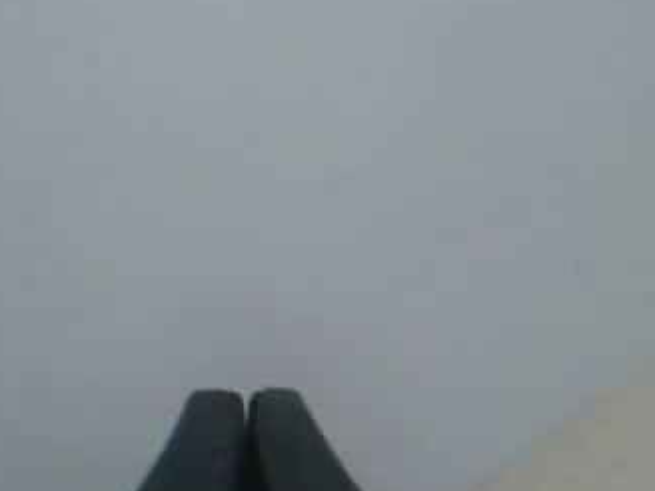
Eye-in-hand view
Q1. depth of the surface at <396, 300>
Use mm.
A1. 690

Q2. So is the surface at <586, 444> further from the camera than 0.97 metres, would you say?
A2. no

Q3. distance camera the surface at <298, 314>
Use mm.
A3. 689

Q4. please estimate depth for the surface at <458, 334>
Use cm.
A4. 69.9

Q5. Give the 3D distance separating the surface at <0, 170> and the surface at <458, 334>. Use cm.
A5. 33.0

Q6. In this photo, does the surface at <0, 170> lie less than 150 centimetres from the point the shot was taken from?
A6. yes

